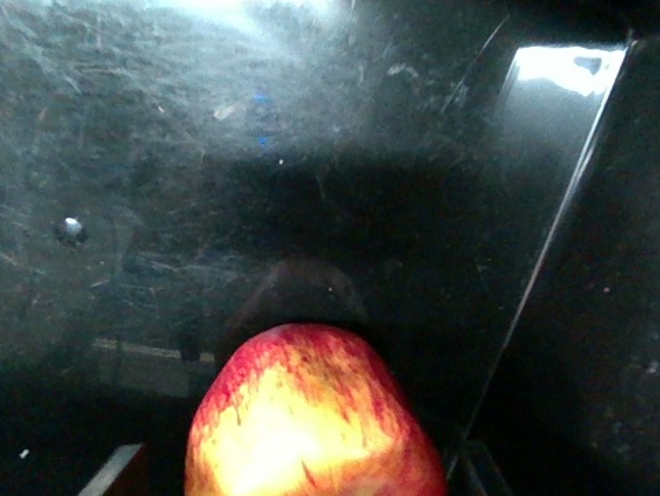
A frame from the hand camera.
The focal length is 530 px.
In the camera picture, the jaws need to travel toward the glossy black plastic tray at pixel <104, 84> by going up.
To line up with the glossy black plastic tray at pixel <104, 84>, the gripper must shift left.
